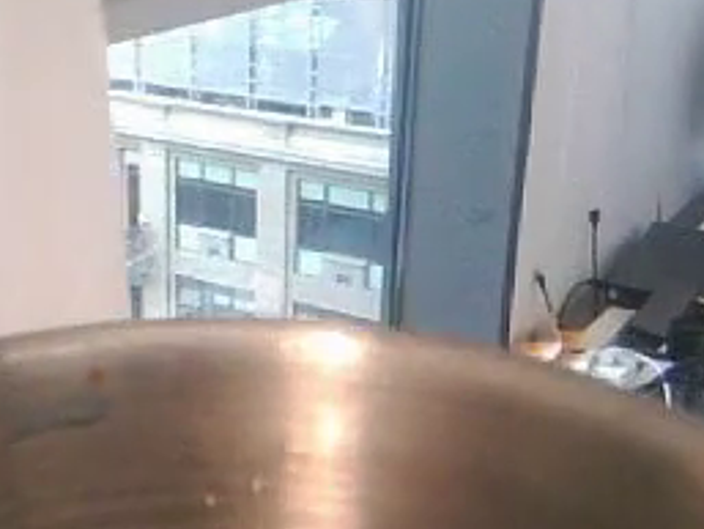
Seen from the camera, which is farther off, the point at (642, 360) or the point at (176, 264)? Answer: the point at (176, 264)
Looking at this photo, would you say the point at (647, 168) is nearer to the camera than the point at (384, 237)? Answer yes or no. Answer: no
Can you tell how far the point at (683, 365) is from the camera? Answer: 7.4 feet
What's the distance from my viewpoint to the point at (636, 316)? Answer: 8.1 feet
